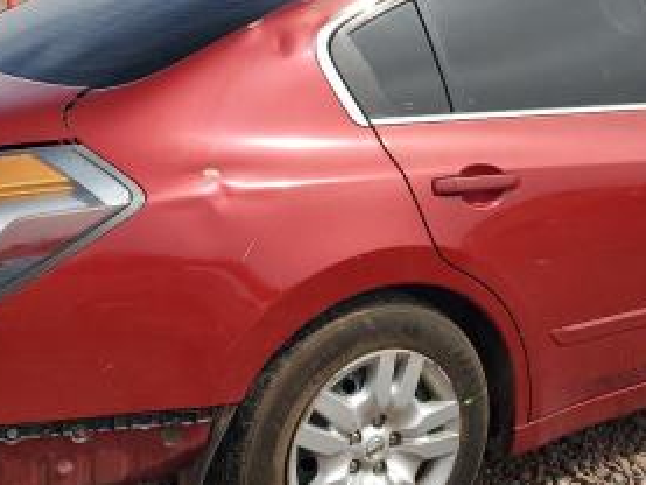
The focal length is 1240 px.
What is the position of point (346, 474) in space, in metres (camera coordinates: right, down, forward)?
(0.06, 0.57, 3.05)

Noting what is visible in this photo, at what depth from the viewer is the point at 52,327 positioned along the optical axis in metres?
2.63

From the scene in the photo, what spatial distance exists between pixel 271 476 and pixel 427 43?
1152mm

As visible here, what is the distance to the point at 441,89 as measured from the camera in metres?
3.13

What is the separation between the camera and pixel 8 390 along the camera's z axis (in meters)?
2.65

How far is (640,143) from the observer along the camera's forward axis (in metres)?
3.37

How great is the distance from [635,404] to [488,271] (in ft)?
2.65

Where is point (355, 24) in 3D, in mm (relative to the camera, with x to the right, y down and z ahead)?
(82, -542, 3080)

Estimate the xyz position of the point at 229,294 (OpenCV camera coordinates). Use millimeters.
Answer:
(-201, 114, 2747)

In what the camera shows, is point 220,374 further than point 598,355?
No

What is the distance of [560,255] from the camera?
3218mm

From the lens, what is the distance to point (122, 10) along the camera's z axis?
136 inches

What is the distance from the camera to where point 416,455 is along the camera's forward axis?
3.14 meters

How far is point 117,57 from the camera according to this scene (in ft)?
10.1

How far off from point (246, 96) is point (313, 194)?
28 centimetres

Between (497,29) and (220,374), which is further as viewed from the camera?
(497,29)

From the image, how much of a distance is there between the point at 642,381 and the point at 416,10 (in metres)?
1.28

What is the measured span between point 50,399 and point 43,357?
0.10m

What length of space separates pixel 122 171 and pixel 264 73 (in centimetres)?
44

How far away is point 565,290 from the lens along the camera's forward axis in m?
3.26
